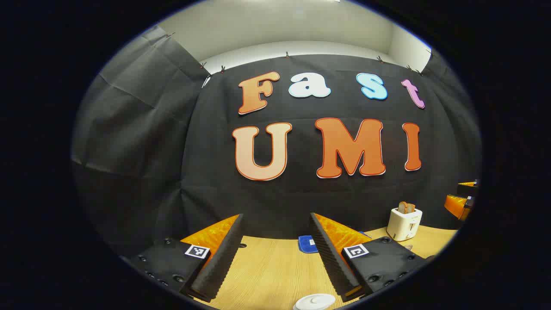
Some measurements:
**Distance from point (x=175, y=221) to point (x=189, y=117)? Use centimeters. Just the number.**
71.2

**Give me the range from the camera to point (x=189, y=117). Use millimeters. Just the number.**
711

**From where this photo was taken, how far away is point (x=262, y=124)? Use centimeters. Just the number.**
68.7

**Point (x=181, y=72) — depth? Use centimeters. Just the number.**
58.5

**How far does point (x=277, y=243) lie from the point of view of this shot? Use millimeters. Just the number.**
574

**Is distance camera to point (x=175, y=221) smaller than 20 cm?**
no

